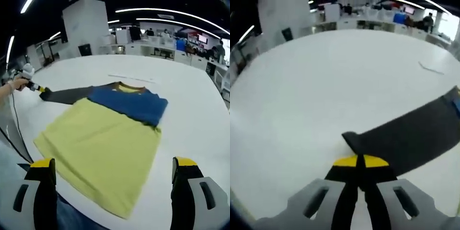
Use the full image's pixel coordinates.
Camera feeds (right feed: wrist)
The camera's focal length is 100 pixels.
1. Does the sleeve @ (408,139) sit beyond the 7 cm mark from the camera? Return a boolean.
True
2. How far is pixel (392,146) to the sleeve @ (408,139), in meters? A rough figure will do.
Looks like 0.03 m.
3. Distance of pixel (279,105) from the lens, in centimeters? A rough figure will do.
Looks like 23 cm.
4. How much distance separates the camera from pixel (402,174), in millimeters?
Roughly 127 mm from the viewpoint.
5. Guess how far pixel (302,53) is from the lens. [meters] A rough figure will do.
0.41 m or so.
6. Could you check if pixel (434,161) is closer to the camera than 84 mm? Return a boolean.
False
